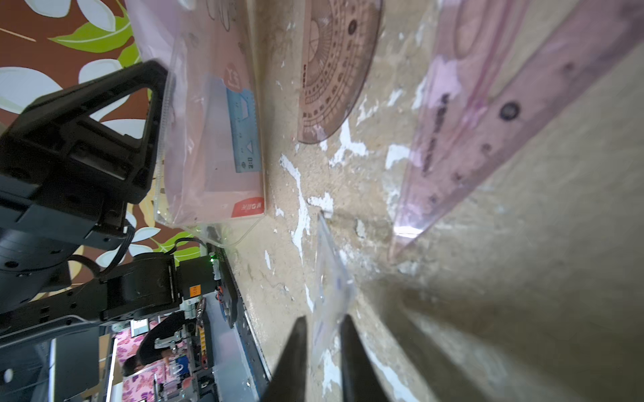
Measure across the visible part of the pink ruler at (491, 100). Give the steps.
Real size ≈ 3.8 cm
Endpoints: (436, 38), (527, 141)
Size in pixels = √((527 − 436)² + (141 − 38)²) = 137 px
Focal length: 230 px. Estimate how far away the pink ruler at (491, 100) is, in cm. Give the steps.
Depth = focal length × real size ÷ size in pixels = 230 × 3.8 ÷ 137 = 6.4 cm
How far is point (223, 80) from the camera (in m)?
0.153
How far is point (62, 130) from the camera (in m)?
0.126
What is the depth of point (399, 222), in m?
0.087
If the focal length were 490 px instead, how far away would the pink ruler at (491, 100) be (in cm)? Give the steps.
Depth = focal length × real size ÷ size in pixels = 490 × 3.8 ÷ 137 = 13.6 cm
